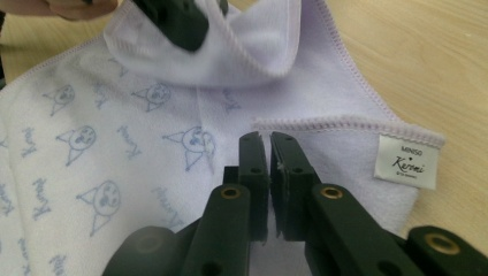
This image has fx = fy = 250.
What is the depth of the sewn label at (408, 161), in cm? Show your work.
Actual span ~ 2.4 cm
Opposite edges: (377, 155), (436, 168)
Span in pixels = sqrt((436 - 377)**2 + (168 - 155)**2) = 60 px
Depth = focal length * actual span / span in pixels = 250 * 2.4 / 60 = 10.0 cm
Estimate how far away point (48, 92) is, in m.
0.182
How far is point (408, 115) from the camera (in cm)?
14.5
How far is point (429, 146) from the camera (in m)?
0.104
